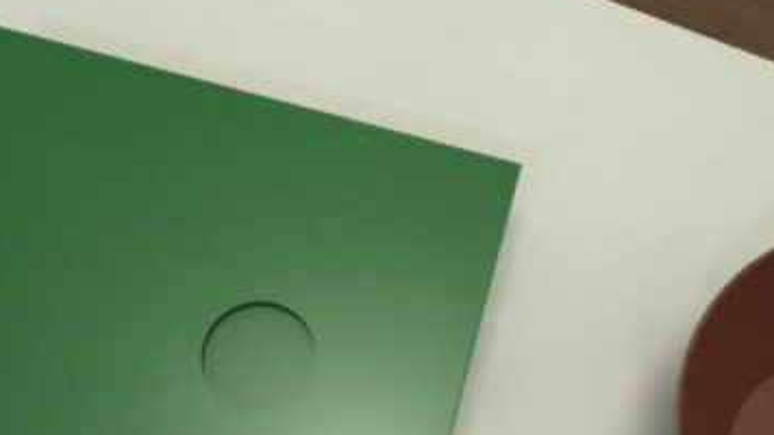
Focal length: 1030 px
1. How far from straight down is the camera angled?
23 degrees
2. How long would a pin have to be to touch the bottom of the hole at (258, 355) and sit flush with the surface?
0.2 inches
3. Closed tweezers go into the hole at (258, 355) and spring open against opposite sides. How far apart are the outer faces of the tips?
1.3 inches
